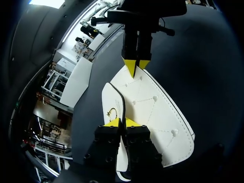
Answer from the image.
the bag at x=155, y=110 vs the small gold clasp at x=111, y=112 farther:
The small gold clasp
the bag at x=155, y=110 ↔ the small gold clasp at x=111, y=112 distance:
3.4 inches
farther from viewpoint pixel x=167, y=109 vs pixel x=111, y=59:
Pixel x=111, y=59
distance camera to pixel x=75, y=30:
127.3 inches
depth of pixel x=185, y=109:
4.2 inches
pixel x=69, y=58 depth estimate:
158.7 inches
